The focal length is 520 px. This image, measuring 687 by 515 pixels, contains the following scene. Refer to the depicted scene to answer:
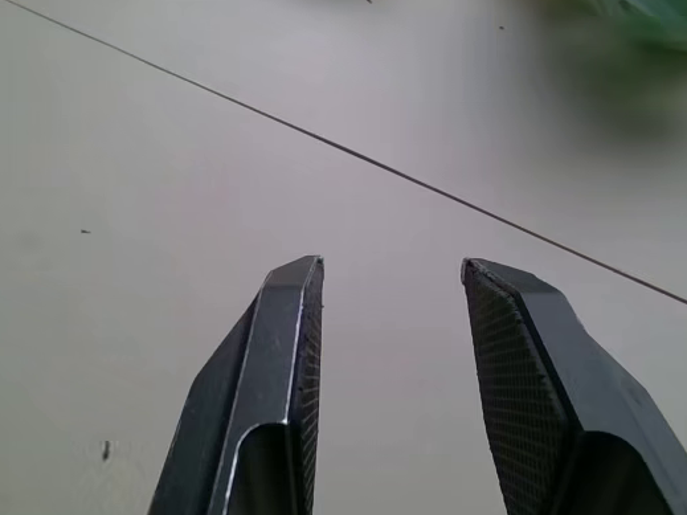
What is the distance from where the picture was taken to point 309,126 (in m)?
0.244

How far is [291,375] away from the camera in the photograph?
64mm

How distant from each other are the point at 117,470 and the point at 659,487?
0.137m

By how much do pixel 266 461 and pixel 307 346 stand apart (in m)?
0.016

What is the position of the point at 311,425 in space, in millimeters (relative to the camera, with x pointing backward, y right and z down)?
(-71, -4, 23)

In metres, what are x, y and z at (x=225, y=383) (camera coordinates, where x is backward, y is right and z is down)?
(-0.065, -0.015, 0.016)

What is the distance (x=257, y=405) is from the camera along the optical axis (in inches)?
2.39

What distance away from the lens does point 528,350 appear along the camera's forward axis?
2.69 inches

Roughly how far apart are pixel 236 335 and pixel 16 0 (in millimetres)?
394

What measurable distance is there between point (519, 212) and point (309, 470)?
0.531ft

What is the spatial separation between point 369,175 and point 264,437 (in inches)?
6.86

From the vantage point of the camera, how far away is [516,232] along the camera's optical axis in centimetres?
20.1

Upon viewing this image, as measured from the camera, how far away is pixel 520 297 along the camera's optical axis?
7.5cm

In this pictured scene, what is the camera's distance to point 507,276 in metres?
0.085

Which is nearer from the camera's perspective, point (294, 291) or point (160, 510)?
point (160, 510)

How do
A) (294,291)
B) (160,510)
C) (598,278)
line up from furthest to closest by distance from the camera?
1. (598,278)
2. (294,291)
3. (160,510)

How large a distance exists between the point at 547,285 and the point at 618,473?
29 millimetres

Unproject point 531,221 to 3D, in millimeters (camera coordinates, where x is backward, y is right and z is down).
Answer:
(-203, 72, -14)

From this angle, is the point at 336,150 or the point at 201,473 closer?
the point at 201,473

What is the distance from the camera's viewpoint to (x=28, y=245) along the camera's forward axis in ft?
0.659

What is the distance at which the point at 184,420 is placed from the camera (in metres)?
0.062

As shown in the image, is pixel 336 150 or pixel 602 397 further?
pixel 336 150

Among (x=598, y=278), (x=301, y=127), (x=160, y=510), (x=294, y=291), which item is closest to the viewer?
(x=160, y=510)
